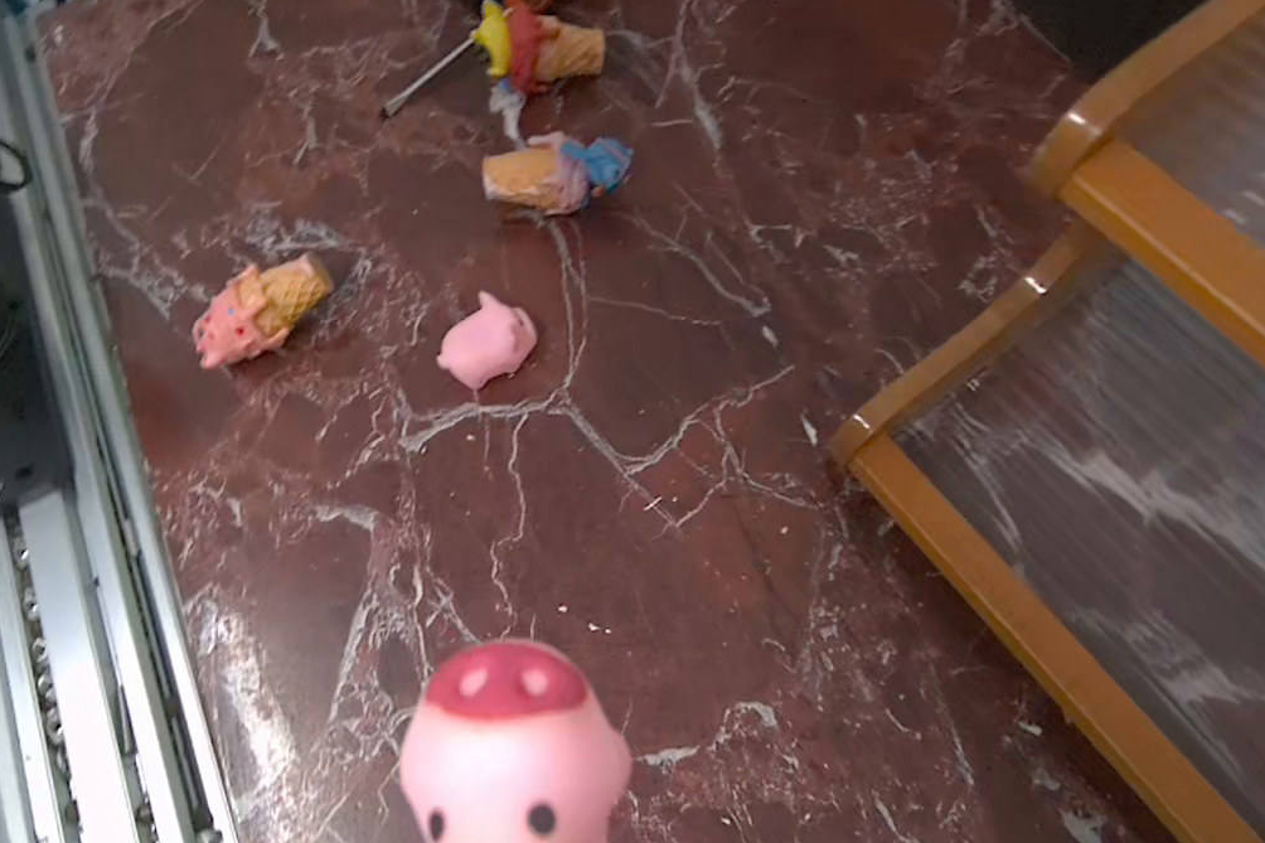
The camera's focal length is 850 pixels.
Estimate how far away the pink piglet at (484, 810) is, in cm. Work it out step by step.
True size ≈ 2.1 cm
Edges: (407, 803), (610, 824)
Size in the image = sqrt((610 - 407)^2 + (824 - 803)^2) = 204 px
Depth = focal length * true size / size in the image = 850 * 2.1 / 204 = 8.8 cm
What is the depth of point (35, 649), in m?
0.397
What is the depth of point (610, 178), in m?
0.428
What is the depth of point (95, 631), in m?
0.397
